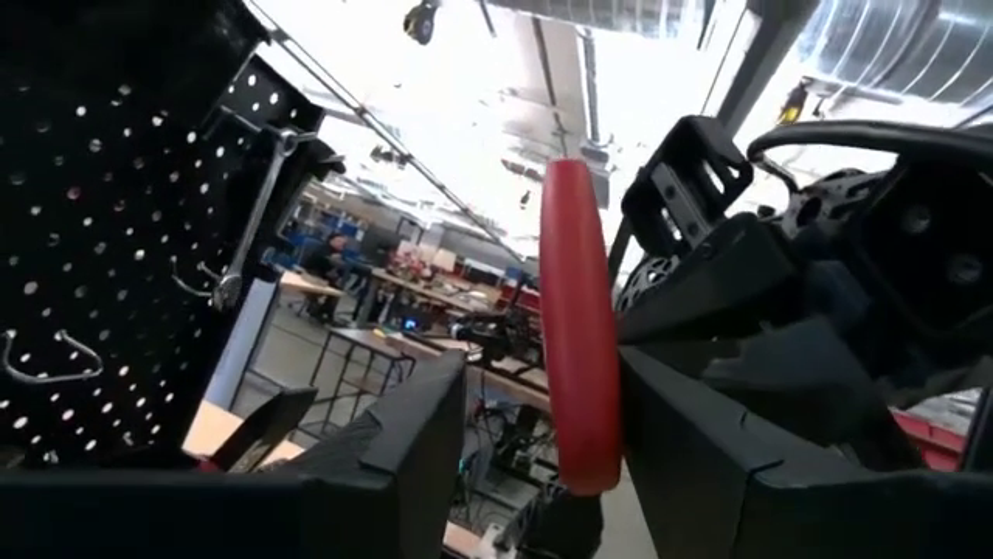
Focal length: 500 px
Question: Can you estimate how long the red handle at (577, 312) is (millimeters)?
Answer: 62

Question: Quick check: width of the red handle at (577, 312) (millimeters)?
Answer: 13

Question: please estimate depth for the red handle at (577, 312)
I need it in millimeters.
Answer: 90

